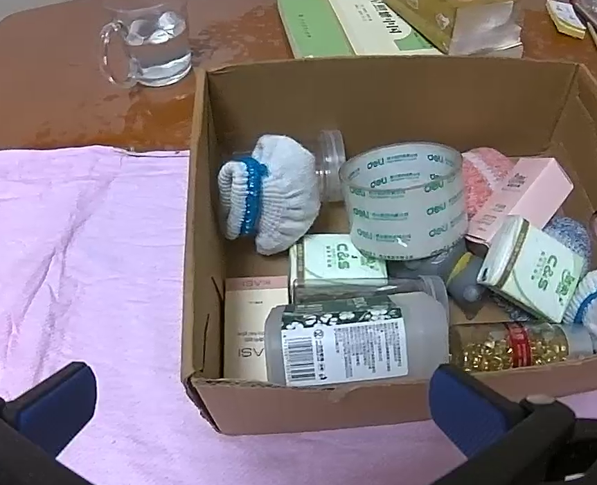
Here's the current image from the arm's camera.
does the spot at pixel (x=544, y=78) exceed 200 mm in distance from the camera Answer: Yes
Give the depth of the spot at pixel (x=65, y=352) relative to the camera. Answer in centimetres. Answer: Around 32.0 cm
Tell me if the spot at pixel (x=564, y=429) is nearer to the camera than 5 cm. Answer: No
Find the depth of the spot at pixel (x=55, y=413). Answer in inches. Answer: Around 4.3 in
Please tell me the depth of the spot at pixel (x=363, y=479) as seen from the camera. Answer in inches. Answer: Around 11.0 in
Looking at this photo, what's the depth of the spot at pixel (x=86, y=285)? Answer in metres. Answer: Around 0.350 m
